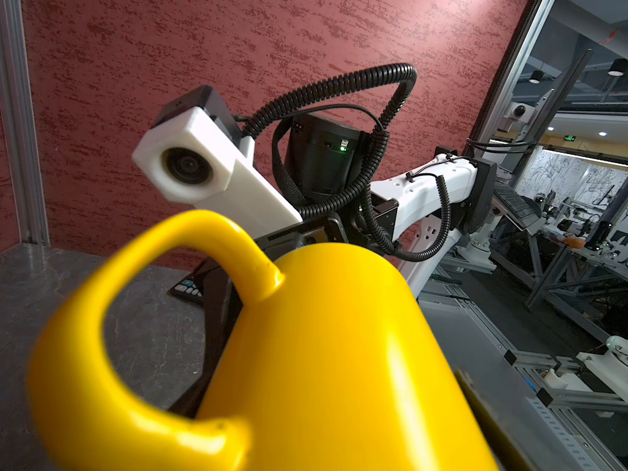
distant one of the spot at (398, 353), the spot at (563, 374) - the spot at (563, 374)
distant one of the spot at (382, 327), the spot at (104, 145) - the spot at (104, 145)
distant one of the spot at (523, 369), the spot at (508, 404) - the spot at (523, 369)
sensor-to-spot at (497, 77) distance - 631 mm
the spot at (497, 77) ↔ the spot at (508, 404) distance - 736 mm
